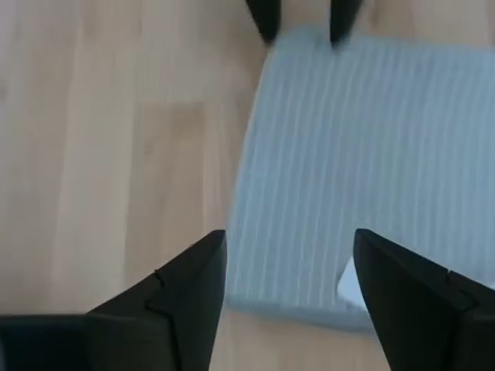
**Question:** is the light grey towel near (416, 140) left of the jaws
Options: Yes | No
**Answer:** No

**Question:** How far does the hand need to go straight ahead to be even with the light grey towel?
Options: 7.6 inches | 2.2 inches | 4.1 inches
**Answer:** 4.1 inches

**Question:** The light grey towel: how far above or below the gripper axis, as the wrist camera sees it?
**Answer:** up 0.5 inches

